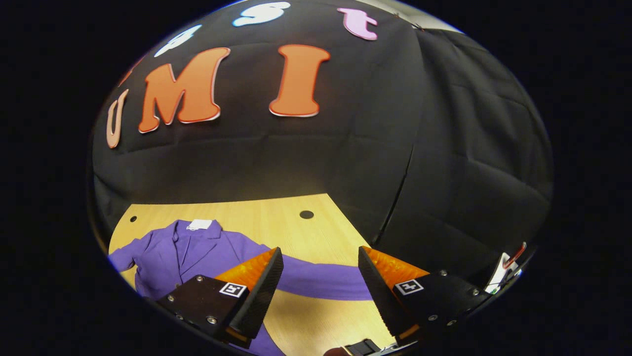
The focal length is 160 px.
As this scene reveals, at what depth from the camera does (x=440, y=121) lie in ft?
1.502

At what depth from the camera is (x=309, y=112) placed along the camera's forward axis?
18.24 inches

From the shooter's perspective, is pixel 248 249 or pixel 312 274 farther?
pixel 248 249

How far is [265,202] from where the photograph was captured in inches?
25.13

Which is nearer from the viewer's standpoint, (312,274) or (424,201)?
(312,274)

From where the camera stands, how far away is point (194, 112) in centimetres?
32.1

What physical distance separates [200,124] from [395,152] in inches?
30.35

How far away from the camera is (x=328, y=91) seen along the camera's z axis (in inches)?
16.89

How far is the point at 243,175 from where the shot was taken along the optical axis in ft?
1.778

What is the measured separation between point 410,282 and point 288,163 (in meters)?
0.555

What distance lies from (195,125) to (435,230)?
1115 millimetres

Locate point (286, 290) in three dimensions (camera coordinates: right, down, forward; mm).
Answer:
(-69, 272, 275)

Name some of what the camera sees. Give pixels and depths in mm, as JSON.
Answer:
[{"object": "purple jacket", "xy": [197, 252], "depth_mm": 313}]

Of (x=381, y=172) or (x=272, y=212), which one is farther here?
(x=381, y=172)

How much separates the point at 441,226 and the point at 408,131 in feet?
1.778

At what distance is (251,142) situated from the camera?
471mm

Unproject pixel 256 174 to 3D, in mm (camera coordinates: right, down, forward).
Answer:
(-224, -38, 560)

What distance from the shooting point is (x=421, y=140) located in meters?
0.563
